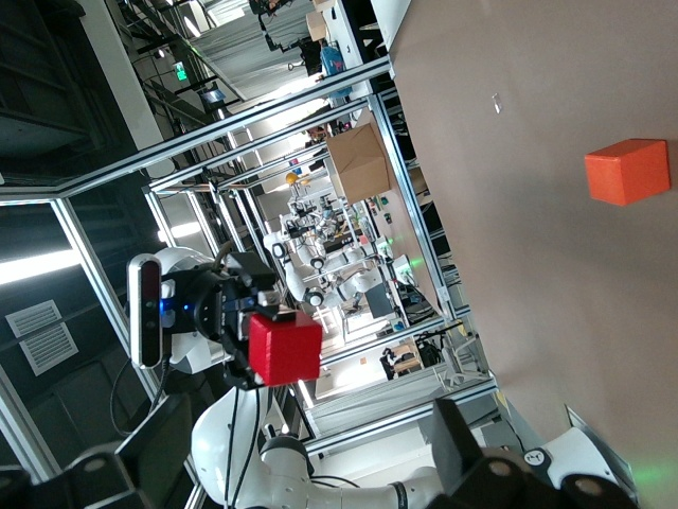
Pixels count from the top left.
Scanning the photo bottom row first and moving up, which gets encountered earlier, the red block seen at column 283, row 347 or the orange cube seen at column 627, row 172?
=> The red block
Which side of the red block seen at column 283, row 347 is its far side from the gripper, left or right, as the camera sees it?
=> Left
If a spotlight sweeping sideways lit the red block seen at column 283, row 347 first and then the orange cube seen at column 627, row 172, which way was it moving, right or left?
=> Right
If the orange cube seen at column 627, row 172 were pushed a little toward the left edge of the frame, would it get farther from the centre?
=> No
